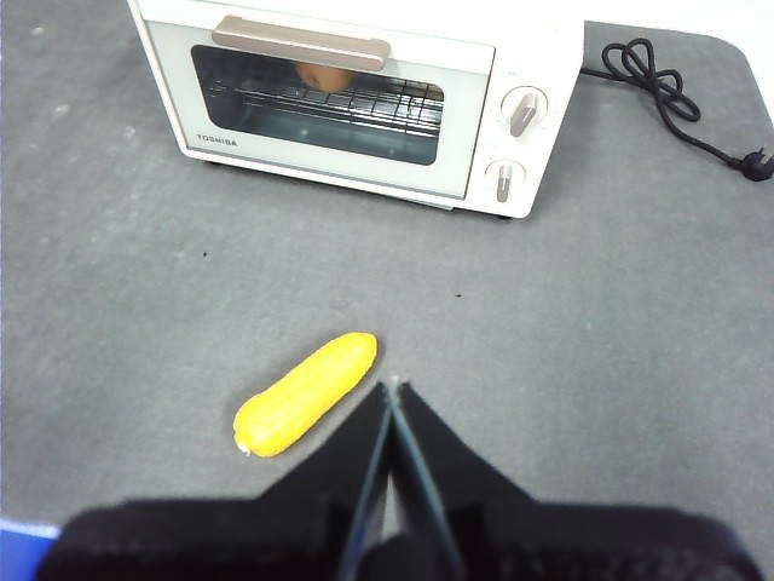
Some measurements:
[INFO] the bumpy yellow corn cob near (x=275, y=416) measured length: 13.4 cm
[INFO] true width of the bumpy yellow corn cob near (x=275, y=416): 4.1 cm
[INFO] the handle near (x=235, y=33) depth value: 41.2 cm
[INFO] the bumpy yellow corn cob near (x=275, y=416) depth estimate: 39.7 cm
